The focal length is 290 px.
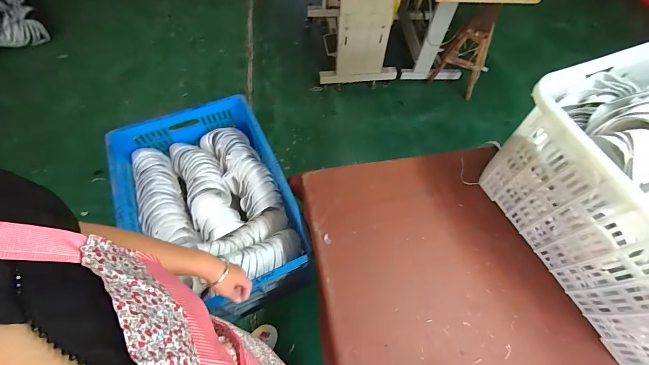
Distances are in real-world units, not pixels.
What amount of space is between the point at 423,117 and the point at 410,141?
186mm

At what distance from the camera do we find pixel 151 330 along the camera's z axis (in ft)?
0.728

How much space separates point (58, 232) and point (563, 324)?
3.143 feet

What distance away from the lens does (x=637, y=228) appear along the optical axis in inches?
19.66

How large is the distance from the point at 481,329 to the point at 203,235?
82.1 cm

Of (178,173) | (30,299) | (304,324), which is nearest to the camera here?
(30,299)

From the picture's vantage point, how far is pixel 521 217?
29.54 inches

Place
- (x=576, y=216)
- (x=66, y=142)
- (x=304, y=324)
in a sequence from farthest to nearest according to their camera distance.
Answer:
(x=66, y=142)
(x=304, y=324)
(x=576, y=216)

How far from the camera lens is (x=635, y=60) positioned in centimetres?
67.6

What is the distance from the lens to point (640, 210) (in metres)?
0.488

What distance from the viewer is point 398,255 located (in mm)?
766

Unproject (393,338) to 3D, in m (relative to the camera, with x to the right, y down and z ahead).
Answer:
(0.157, 0.357, 0.661)

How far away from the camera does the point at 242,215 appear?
3.336ft

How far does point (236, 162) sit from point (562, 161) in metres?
0.905

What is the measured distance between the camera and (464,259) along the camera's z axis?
30.09 inches

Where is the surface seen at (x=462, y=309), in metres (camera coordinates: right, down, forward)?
(0.333, 0.307, 0.695)

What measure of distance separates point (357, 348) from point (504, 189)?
1.834 ft

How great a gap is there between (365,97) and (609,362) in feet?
5.578

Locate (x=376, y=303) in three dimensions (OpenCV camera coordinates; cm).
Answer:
(12.7, 29.2, 69.8)

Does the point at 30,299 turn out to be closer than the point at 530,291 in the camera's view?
Yes

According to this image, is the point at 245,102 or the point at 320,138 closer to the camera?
the point at 245,102

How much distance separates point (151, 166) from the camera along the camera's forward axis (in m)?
1.002

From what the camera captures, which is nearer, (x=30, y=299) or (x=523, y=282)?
(x=30, y=299)
